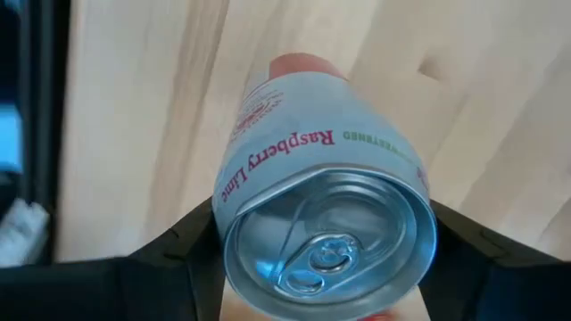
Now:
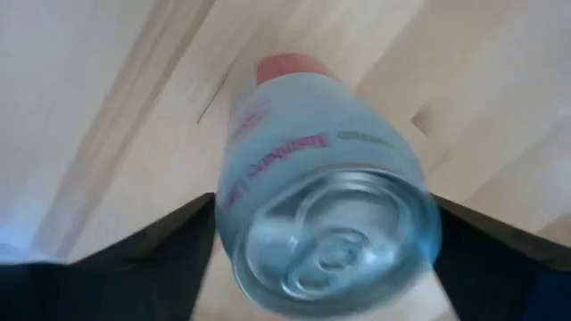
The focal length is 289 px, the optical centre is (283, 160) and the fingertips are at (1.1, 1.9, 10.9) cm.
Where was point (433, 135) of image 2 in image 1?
[444, 79]
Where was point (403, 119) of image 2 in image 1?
[409, 72]
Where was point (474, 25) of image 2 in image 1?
out of view
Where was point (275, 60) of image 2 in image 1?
[284, 58]
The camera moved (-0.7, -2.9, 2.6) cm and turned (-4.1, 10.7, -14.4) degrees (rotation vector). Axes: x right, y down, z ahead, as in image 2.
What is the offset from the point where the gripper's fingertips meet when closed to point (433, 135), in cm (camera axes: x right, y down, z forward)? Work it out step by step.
Match in image 1: (444, 79)
Lens distortion: small
With the camera's turn undone = (444, 79) rotated by (4.1, -10.7, 14.4) degrees = (398, 98)
Shift in y = 98 − 135 = -37 px
Pixels from centre = 98 − 160 = -62 px
Depth = (focal length × move down − pixels from centre × move ahead) ÷ shift = (289 × (-2.9) − (-62) × 2.6) ÷ (-37) = (-838.1 − (-161.2)) ÷ (-37) = -676.9 ÷ (-37) = 18.3 cm
Right of the camera = (x − centre x) × depth ÷ focal length = (433 − 283) × 18.3 ÷ 289 = 9.5 cm
Down from the camera = (y − centre y) × depth ÷ focal length = (135 − 160) × 18.3 ÷ 289 = -1.6 cm
Offset = (right, down, depth) − fingertips = (9.5, -1.6, 18.3) − (1.1, 1.9, 10.9) = (8.4, -3.5, 7.4) cm
If I closed now, would that point be between the fingertips? no
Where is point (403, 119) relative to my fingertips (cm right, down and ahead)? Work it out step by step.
Match in image 1: (409, 72)
Lens distortion: small
With the camera's turn undone = (409, 72) rotated by (4.1, -10.7, 14.4) degrees = (370, 82)
Shift in y = 82 − 119 = -37 px
Pixels from centre = 82 − 160 = -78 px
Depth = (focal length × move down − pixels from centre × move ahead) ÷ shift = (289 × (-2.9) − (-78) × 2.6) ÷ (-37) = (-838.1 − (-202.8)) ÷ (-37) = -635.3 ÷ (-37) = 17.2 cm
Right of the camera = (x − centre x) × depth ÷ focal length = (403 − 283) × 17.2 ÷ 289 = 7.1 cm
Down from the camera = (y − centre y) × depth ÷ focal length = (119 − 160) × 17.2 ÷ 289 = -2.4 cm
Offset = (right, down, depth) − fingertips = (7.1, -2.4, 17.2) − (1.1, 1.9, 10.9) = (6.0, -4.3, 6.3) cm
If I closed now, would that point be between the fingertips? no
